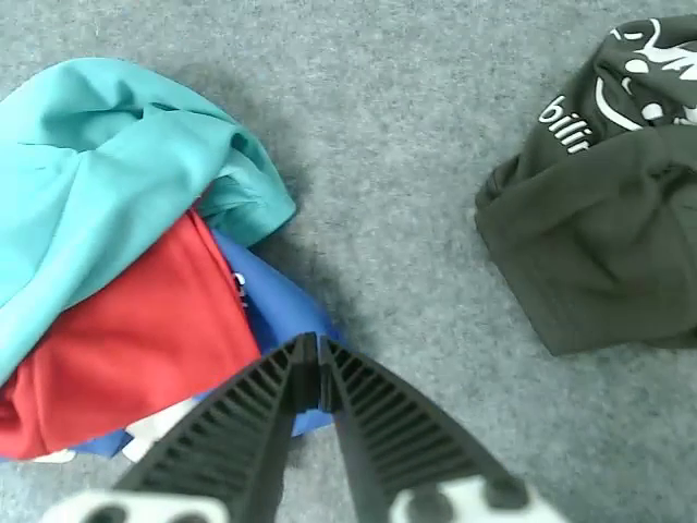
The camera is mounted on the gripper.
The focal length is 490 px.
From this vantage point, how far off is the surface at (320, 501)?
A. 28.9 centimeters
B. 13.6 centimeters
C. 6.3 centimeters
A. 28.9 centimeters
Out of the surface at (381, 315) and the surface at (234, 417), which is closer in?
A. the surface at (381, 315)
B. the surface at (234, 417)
B. the surface at (234, 417)
Which one is deeper in the image, the surface at (594, 328) or the surface at (211, 448)?
A. the surface at (211, 448)
B. the surface at (594, 328)
B. the surface at (594, 328)
depth from camera for the surface at (205, 252)
A. 26.3 centimeters
B. 7.4 centimeters
C. 14.0 centimeters
D. 3.9 centimeters
A. 26.3 centimeters
Find the distance between the surface at (640, 276) and the camera.
A. 24.9 centimeters
B. 16.9 centimeters
A. 24.9 centimeters
I want to know how far the surface at (205, 252) is from the surface at (640, 276).
A. 44.3 centimeters
B. 11.5 centimeters
C. 22.5 centimeters
C. 22.5 centimeters
What's the straight distance from the surface at (234, 417) over to the surface at (381, 315)?
A. 10.3 centimeters
B. 20.3 centimeters
C. 14.5 centimeters
B. 20.3 centimeters
